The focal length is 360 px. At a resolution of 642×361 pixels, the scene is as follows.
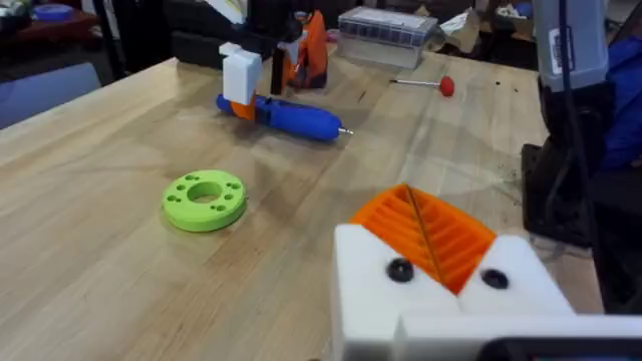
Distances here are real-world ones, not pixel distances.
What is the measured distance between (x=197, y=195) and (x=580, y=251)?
0.43 meters

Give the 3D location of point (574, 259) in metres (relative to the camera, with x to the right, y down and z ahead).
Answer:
(0.270, 0.079, 0.385)

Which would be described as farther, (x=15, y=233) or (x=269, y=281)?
(x=15, y=233)

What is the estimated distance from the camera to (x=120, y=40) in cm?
236.1

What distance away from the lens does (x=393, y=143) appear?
1.809 ft

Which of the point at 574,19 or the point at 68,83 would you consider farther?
the point at 68,83

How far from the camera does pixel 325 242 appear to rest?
0.38 meters

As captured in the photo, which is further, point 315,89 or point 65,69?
point 65,69

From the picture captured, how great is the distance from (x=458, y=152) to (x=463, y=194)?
102 mm

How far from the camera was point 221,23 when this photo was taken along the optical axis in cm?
68.3

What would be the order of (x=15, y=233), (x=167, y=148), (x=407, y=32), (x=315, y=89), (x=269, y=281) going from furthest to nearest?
(x=407, y=32) → (x=315, y=89) → (x=167, y=148) → (x=15, y=233) → (x=269, y=281)

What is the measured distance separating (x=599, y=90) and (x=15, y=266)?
585mm

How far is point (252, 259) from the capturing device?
1.182ft

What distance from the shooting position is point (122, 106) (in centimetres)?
59.5

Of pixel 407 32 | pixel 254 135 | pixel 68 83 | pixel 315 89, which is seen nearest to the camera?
pixel 254 135

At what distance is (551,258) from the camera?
0.39 meters

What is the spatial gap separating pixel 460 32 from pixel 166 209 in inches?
58.71

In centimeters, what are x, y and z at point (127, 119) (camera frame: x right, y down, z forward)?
(-29.4, -9.9, 56.3)

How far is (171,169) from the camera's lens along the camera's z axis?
0.47 meters

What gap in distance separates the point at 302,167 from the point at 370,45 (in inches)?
17.74

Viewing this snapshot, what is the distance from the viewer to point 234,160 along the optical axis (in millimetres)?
494

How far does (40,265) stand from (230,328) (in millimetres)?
195

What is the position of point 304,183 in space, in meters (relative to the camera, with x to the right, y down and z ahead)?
(-0.017, -0.001, 0.462)
